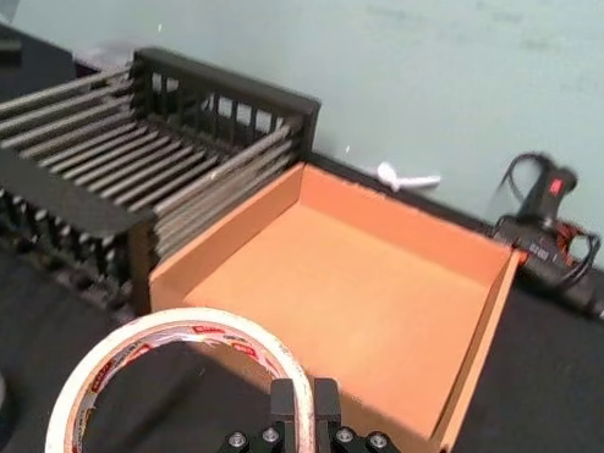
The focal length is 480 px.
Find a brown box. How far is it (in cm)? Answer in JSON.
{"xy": [383, 296], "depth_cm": 37.3}
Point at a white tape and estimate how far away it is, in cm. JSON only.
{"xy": [190, 324], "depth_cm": 19.0}
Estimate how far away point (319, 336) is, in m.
0.333
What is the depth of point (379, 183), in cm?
51.6
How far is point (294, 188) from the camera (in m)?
0.444
